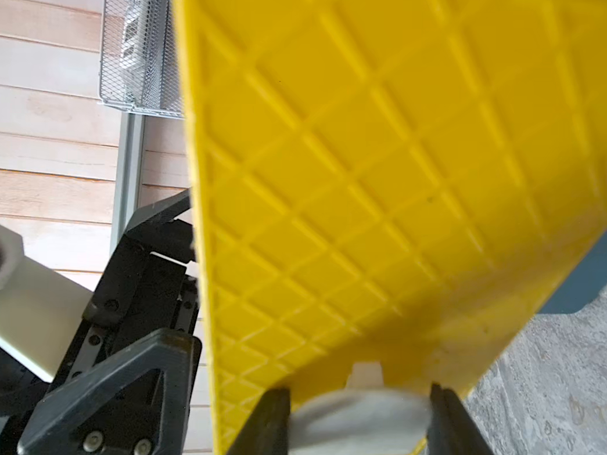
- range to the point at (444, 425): 80 millimeters
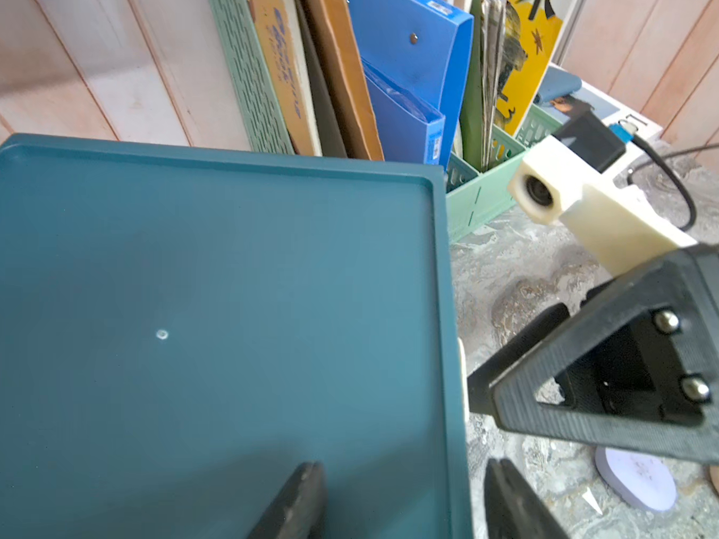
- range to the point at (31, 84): 361 millimeters
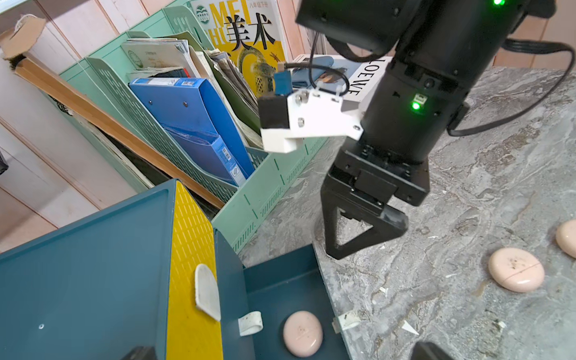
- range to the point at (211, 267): 233 millimeters
